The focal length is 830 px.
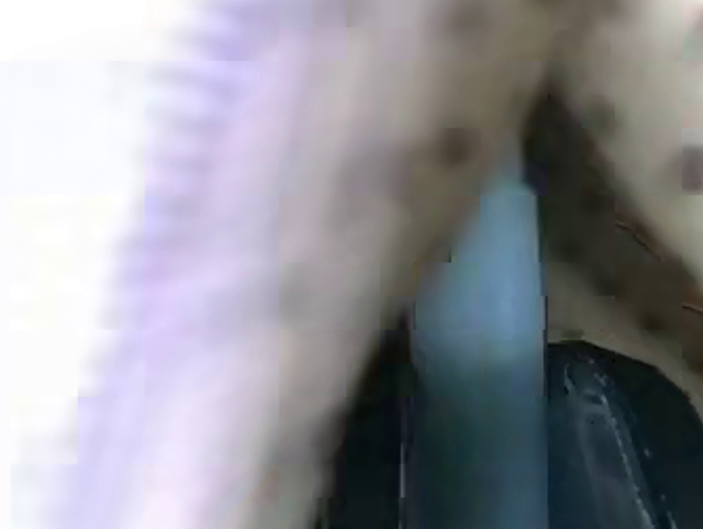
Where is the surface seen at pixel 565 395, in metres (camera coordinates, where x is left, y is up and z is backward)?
(-0.019, -0.012, -0.072)

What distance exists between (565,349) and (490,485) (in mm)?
15

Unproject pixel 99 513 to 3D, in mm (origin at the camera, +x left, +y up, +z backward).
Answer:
(20, -20, -66)

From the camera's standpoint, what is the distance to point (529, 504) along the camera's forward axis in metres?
0.07

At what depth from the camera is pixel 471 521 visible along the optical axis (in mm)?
74

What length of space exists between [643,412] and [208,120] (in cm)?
4.5

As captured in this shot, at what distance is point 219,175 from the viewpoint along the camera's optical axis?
0.238ft

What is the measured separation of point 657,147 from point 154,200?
0.140ft

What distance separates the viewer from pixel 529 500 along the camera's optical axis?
0.07 meters

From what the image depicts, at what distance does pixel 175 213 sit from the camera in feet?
0.23

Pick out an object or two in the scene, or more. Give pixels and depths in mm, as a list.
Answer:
- slim pale bluish-green marker [479, 339]: 77 mm

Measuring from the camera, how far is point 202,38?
75 mm

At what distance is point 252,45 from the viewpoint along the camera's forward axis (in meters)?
0.07

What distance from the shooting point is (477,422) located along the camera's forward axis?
0.249 ft
